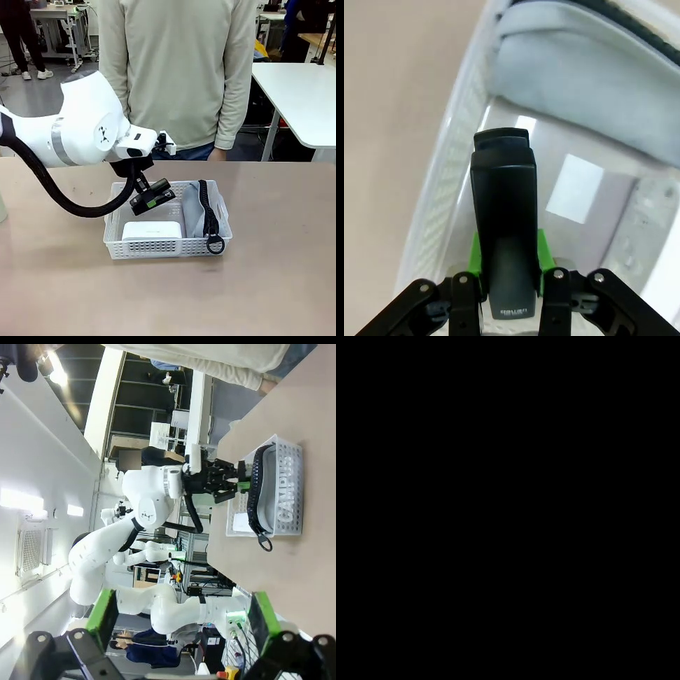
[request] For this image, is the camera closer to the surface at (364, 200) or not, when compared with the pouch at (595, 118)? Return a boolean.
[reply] False
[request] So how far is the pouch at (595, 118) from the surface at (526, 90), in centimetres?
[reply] 5.2
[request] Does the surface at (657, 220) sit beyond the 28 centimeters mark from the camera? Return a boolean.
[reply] False
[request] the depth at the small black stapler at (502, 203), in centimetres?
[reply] 10.8
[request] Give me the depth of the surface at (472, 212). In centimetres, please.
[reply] 20.4
